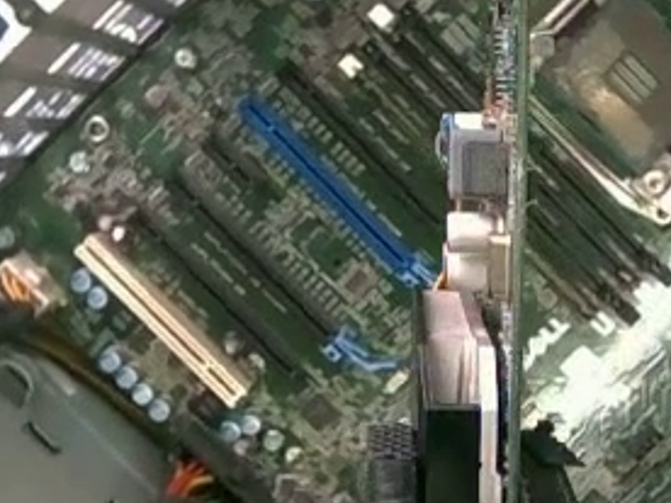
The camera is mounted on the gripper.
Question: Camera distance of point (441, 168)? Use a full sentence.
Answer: Relative to the camera, point (441, 168) sits at a depth of 37.6 centimeters.

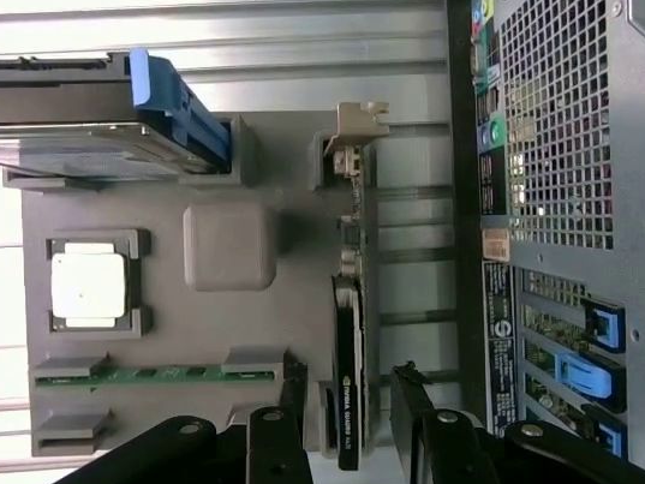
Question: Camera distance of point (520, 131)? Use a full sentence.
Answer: Relative to the camera, point (520, 131) sits at a depth of 22.4 centimeters.

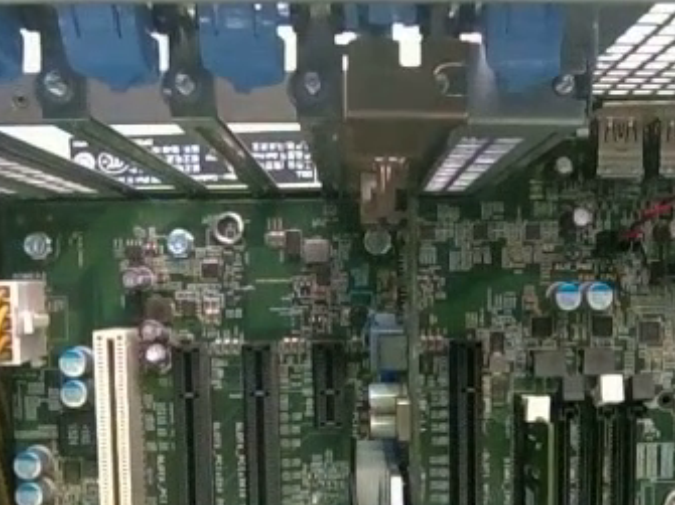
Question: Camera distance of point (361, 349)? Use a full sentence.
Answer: Relative to the camera, point (361, 349) sits at a depth of 23.7 centimeters.

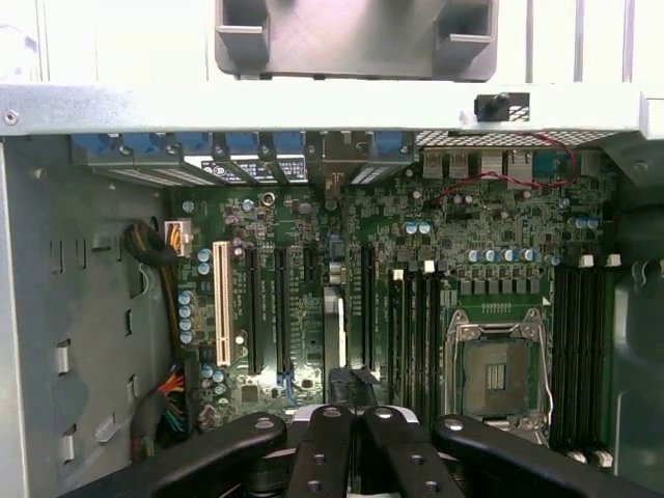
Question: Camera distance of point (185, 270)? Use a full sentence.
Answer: Relative to the camera, point (185, 270) sits at a depth of 28.7 centimeters.

